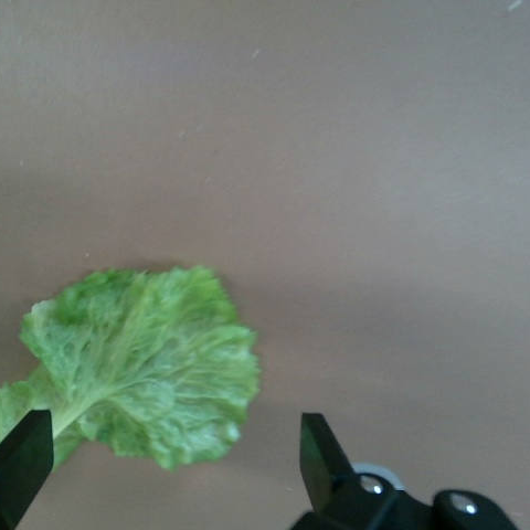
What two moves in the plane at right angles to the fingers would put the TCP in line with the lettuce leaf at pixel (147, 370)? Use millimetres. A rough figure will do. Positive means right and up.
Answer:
-19, 2
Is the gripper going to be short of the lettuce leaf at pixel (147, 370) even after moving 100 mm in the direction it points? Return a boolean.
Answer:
False
